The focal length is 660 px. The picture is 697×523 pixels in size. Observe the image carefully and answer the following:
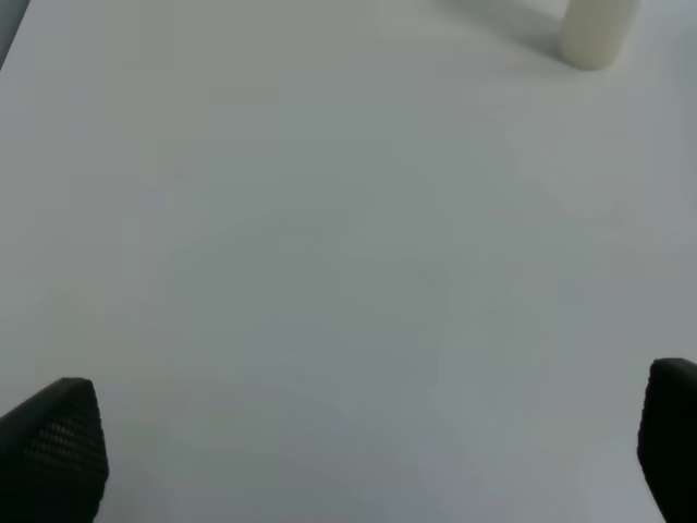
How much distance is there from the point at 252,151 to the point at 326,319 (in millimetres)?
143

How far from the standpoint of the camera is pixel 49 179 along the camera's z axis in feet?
1.48

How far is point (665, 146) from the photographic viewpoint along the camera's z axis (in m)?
0.48

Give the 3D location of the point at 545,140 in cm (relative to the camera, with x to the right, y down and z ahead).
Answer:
(13.9, -8.8, 48.0)

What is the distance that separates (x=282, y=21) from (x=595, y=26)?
0.790 feet

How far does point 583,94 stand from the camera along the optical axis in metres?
0.51

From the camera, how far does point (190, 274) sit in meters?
0.41

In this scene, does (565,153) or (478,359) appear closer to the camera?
(478,359)

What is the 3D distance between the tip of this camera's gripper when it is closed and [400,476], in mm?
245

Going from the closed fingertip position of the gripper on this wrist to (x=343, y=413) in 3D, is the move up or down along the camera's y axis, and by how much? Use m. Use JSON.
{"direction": "down", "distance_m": 0.055}

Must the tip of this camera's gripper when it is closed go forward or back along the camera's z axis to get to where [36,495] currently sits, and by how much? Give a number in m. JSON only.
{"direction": "back", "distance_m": 0.022}

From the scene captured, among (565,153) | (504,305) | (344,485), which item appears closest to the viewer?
(344,485)

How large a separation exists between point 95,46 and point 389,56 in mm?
229

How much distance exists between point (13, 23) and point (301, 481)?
43.4 cm

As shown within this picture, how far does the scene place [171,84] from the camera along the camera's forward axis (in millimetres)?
500

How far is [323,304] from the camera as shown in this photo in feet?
1.32

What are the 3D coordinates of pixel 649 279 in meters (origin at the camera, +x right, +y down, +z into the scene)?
(0.186, 0.010, 0.419)

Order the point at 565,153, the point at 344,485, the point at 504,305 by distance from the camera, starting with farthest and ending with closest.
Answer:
the point at 565,153, the point at 504,305, the point at 344,485

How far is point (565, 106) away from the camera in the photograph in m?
0.50

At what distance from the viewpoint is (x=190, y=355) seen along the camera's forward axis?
1.258ft

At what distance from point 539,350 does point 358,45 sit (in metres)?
0.28

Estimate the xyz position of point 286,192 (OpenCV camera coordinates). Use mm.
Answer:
(-44, -48, 449)

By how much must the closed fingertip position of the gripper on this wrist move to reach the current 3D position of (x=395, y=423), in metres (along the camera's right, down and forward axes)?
(0.020, 0.060, 0.245)

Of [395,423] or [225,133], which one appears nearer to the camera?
[395,423]

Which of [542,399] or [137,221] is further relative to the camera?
[137,221]

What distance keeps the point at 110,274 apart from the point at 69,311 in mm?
32

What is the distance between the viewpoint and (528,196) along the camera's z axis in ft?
1.48
